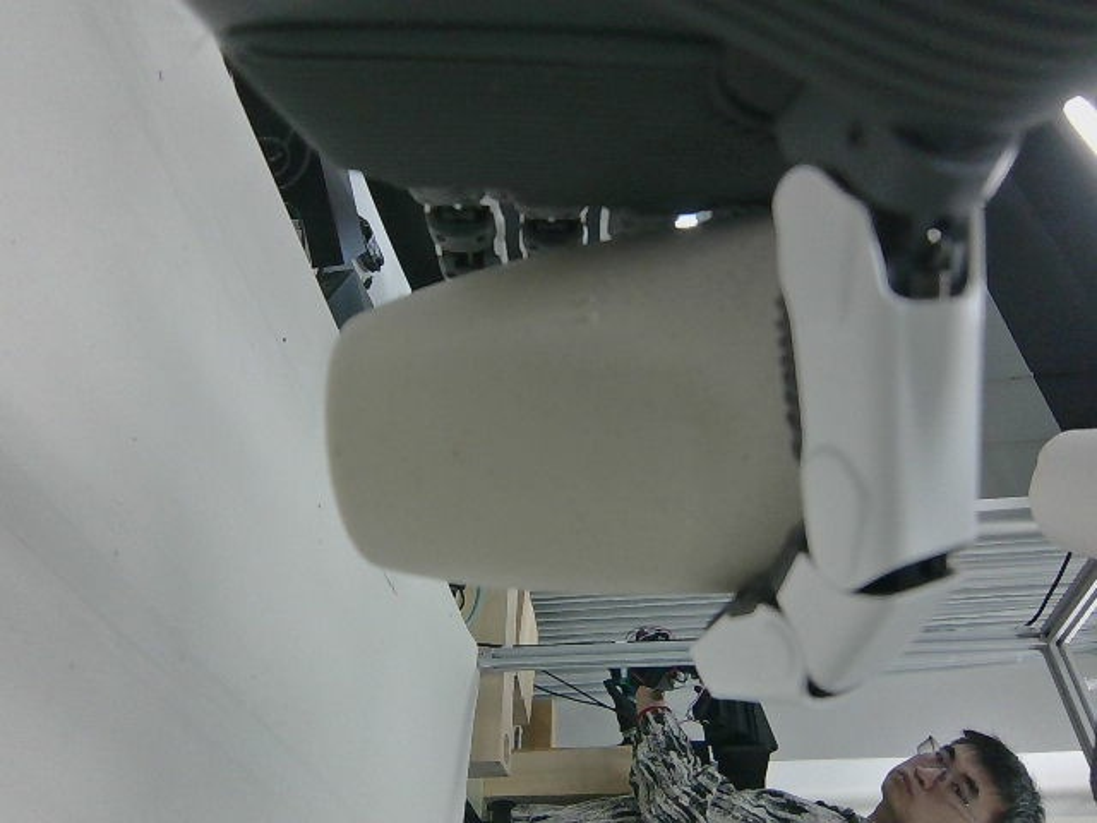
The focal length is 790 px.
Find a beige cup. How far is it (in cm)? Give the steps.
Location: (566, 412)
Endpoints: (541, 258), (576, 594)
Size in pixels = √((576 - 541)² + (594 - 258)²) = 338 px
Real size ≈ 5.0 cm
Depth = focal length × real size / size in pixels = 790 × 5.0 / 338 = 11.7 cm
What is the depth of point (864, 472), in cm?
8.1
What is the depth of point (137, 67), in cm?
49.8
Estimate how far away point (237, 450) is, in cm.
58.1
